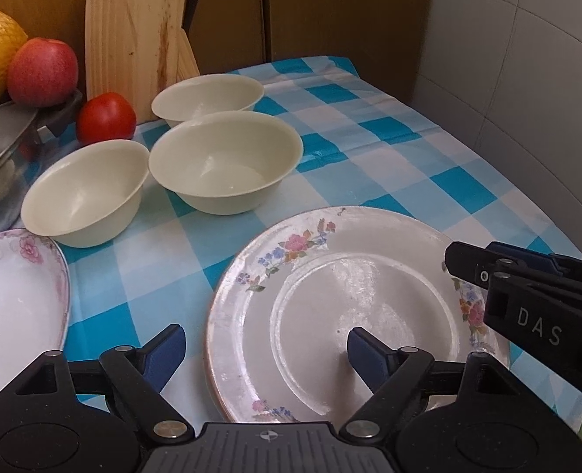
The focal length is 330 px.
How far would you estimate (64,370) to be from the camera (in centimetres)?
7.1

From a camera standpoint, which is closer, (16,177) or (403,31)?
(16,177)

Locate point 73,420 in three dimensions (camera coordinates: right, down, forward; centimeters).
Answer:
(-4.5, 3.8, 4.9)

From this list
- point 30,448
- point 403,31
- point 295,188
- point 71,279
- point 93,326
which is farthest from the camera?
point 403,31

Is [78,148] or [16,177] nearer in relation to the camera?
[16,177]

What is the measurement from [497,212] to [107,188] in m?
0.359

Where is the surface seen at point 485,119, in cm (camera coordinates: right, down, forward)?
(39.5, -24.0, 54.5)

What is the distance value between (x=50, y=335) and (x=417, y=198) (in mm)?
303

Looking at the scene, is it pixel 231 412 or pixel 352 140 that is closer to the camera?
pixel 231 412

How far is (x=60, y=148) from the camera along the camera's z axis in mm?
332

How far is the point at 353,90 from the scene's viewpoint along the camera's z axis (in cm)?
43.0

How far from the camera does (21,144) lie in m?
0.212

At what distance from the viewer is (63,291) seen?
0.164 meters

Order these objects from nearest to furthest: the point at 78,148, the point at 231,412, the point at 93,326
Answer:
the point at 231,412 → the point at 93,326 → the point at 78,148

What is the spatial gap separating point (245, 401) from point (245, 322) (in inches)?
1.85

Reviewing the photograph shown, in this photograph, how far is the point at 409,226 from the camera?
0.691 ft

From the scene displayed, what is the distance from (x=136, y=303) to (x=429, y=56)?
727mm

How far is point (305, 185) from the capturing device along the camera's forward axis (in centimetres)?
27.7

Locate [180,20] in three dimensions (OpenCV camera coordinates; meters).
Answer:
(-0.115, -0.240, 0.286)

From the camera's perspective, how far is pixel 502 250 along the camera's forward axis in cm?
13.5

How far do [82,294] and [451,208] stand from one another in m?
0.307

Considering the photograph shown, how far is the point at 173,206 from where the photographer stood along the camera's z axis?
257 mm

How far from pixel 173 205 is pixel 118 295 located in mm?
90
